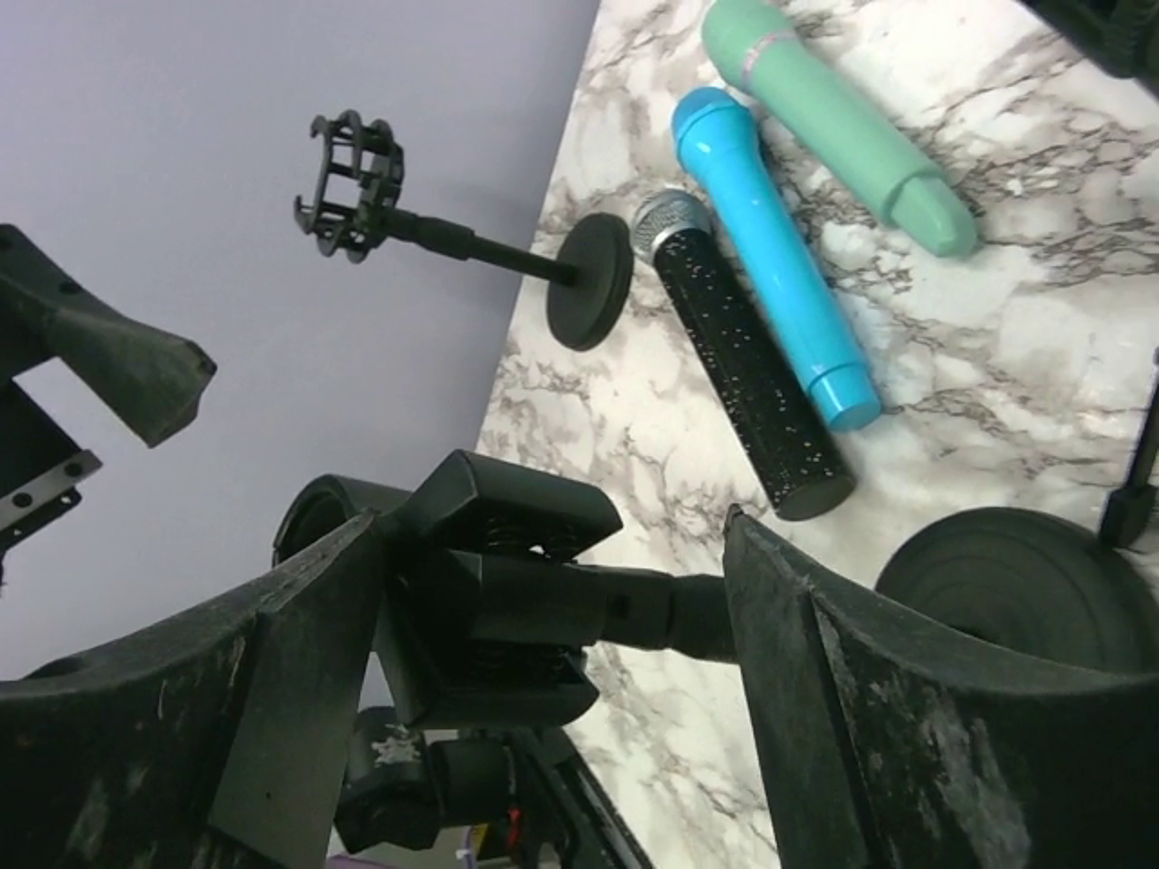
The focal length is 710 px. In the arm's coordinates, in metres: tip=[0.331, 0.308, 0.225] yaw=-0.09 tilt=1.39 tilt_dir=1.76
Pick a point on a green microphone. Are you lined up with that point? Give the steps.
Green microphone: at (754, 46)
Spot straight below the gripper: (1032, 597)
Offset right in the image ≈ -0.057 m
Offset up in the image ≈ 0.301 m
Image right, in the arm's axes = (cos(yaw), sin(yaw)) = (cos(-0.09), sin(-0.09)) = (0.996, -0.090)
Image up, in the arm's axes = (-sin(yaw), cos(yaw)) = (0.090, 0.996)
Move = offset right × image right + offset up × image up = -0.057 × (0.996, -0.090) + 0.301 × (0.090, 0.996) = (-0.030, 0.305) m
Goal = tip + move = (0.331, 0.308) + (-0.030, 0.305) = (0.301, 0.613) m
Length of the move = √((-0.030)² + 0.305²) = 0.306 m
Lined up (within 0.02 m)? 0.306 ≥ 0.02, so no
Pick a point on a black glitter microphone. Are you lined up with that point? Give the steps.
Black glitter microphone: at (790, 448)
Spot straight below the gripper: (1032, 597)
Offset right in the image ≈ -0.079 m
Offset up in the image ≈ 0.077 m
Image right, in the arm's axes = (cos(yaw), sin(yaw)) = (cos(-0.09), sin(-0.09)) = (0.996, -0.090)
Image up, in the arm's axes = (-sin(yaw), cos(yaw)) = (0.090, 0.996)
Move = offset right × image right + offset up × image up = -0.079 × (0.996, -0.090) + 0.077 × (0.090, 0.996) = (-0.072, 0.084) m
Goal = tip + move = (0.331, 0.308) + (-0.072, 0.084) = (0.259, 0.392) m
Length of the move = √((-0.072)² + 0.084²) = 0.111 m
Lined up (within 0.02 m)? 0.111 ≥ 0.02, so no
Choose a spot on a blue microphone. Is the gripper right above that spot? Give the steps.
Blue microphone: at (714, 127)
Spot straight below the gripper: (1032, 597)
Offset right in the image ≈ -0.094 m
Offset up in the image ≈ 0.274 m
Image right, in the arm's axes = (cos(yaw), sin(yaw)) = (cos(-0.09), sin(-0.09)) = (0.996, -0.090)
Image up, in the arm's axes = (-sin(yaw), cos(yaw)) = (0.090, 0.996)
Move = offset right × image right + offset up × image up = -0.094 × (0.996, -0.090) + 0.274 × (0.090, 0.996) = (-0.069, 0.281) m
Goal = tip + move = (0.331, 0.308) + (-0.069, 0.281) = (0.262, 0.589) m
Length of the move = √((-0.069)² + 0.281²) = 0.289 m
Lined up (within 0.02 m)? 0.289 ≥ 0.02, so no
